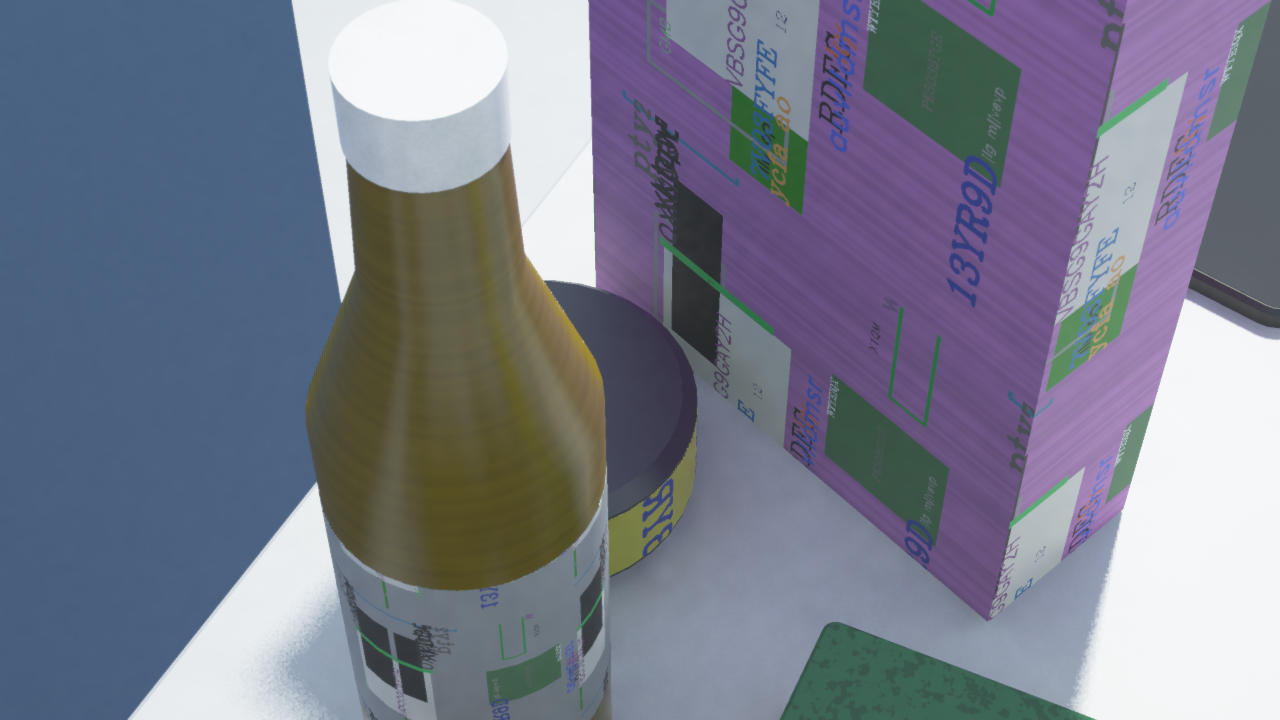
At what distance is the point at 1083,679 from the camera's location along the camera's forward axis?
21.92 inches

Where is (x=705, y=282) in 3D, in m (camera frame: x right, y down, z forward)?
(0.018, -0.021, 0.586)

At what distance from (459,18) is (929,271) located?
16.5cm

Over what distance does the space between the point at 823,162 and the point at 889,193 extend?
0.071 ft

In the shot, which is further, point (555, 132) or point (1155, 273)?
point (555, 132)

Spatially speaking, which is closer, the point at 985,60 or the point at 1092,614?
the point at 985,60

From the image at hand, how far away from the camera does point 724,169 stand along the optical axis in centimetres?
54.7

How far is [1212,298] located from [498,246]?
0.31 m

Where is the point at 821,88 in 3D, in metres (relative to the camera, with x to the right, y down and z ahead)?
(0.041, -0.062, 0.495)

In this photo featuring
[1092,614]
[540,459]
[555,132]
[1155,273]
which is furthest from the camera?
[555,132]

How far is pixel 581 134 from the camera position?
169.2 cm

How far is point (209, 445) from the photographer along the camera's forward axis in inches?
46.63

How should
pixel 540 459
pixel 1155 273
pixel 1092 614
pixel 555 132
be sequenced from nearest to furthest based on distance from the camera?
pixel 540 459 < pixel 1155 273 < pixel 1092 614 < pixel 555 132

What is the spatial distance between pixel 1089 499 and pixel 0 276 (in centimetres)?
56.0

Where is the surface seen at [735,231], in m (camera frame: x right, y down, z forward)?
(0.024, -0.033, 0.560)

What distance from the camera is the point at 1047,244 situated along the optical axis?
46.1cm

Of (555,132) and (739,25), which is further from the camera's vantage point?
(555,132)

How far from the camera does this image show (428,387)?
1.324 ft

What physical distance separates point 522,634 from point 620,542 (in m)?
0.11

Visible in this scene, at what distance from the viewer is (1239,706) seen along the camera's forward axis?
1.810 feet

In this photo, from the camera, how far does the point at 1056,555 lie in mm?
573

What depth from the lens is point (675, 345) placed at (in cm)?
58.4

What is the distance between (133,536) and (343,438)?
0.76 m
